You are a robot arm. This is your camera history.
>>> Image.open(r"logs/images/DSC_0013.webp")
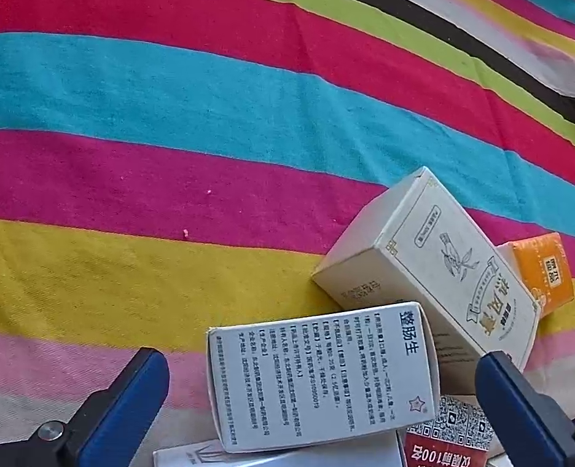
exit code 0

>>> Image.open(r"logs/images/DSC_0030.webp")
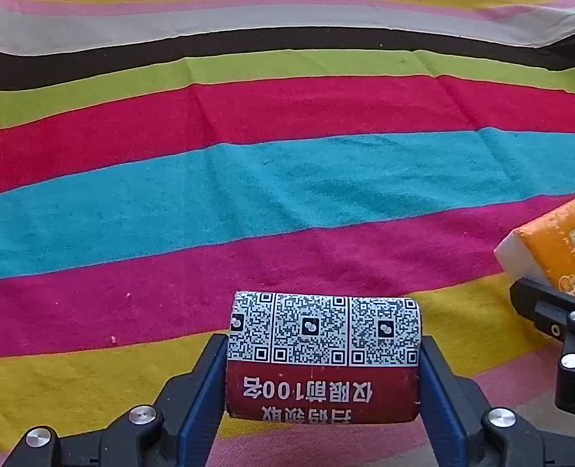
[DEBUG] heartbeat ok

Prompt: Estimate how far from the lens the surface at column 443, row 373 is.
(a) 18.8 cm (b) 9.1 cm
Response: b

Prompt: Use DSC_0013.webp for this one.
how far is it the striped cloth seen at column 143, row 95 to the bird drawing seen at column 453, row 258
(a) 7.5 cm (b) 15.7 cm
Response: b

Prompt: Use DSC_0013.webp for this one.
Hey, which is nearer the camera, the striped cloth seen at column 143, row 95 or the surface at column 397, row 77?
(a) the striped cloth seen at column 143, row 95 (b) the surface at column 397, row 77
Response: a

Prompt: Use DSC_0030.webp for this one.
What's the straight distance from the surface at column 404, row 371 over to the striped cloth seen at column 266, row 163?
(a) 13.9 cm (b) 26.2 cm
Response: a

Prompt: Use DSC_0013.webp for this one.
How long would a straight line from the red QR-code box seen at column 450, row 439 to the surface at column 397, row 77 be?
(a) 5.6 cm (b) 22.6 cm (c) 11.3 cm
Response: b

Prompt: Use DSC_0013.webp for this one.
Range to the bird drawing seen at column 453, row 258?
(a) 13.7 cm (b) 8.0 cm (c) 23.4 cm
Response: a

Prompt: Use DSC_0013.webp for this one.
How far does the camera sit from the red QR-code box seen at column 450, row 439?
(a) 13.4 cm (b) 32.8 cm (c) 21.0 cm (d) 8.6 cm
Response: a

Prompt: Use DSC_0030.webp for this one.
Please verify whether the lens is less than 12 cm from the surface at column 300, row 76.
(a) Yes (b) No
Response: b

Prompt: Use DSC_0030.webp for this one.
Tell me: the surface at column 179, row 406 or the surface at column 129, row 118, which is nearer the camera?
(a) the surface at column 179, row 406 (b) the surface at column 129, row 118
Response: a

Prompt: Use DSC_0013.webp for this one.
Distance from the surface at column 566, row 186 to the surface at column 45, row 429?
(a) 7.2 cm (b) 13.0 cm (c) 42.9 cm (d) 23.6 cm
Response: c

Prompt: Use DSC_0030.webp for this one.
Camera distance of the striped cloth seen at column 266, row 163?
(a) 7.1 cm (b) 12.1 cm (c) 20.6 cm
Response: c

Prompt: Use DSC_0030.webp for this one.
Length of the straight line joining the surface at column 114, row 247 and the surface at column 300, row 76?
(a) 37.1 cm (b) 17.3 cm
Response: b

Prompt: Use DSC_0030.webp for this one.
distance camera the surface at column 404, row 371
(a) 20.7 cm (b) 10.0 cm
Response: b

